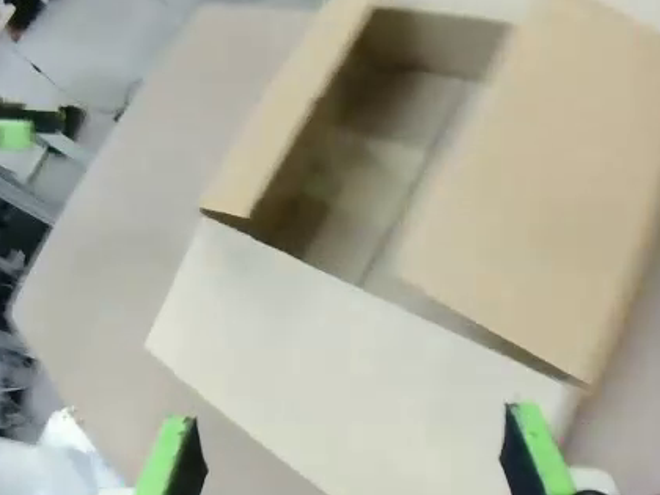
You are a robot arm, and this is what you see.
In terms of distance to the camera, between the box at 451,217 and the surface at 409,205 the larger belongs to the surface at 409,205.
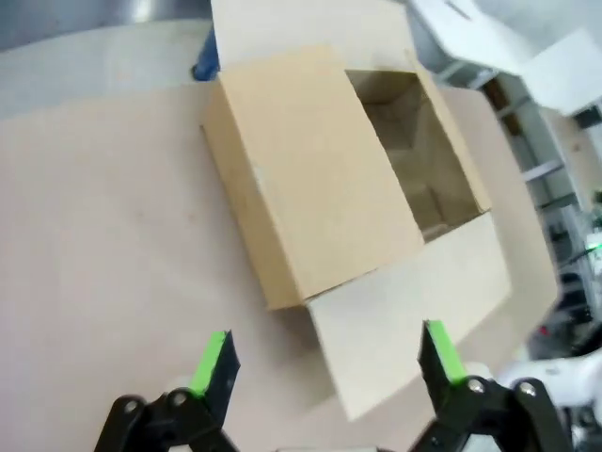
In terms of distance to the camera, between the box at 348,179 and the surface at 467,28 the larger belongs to the surface at 467,28.
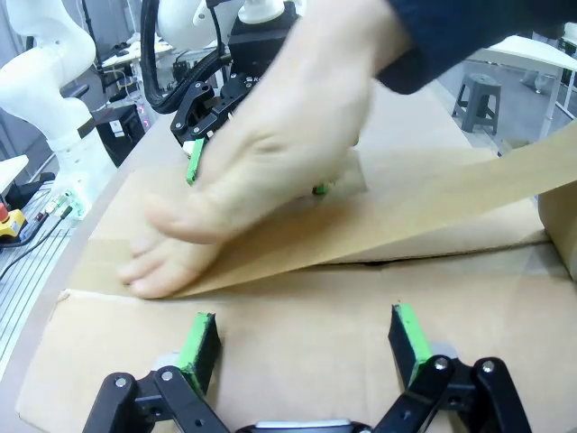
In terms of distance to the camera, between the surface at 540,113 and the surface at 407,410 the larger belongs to the surface at 540,113.
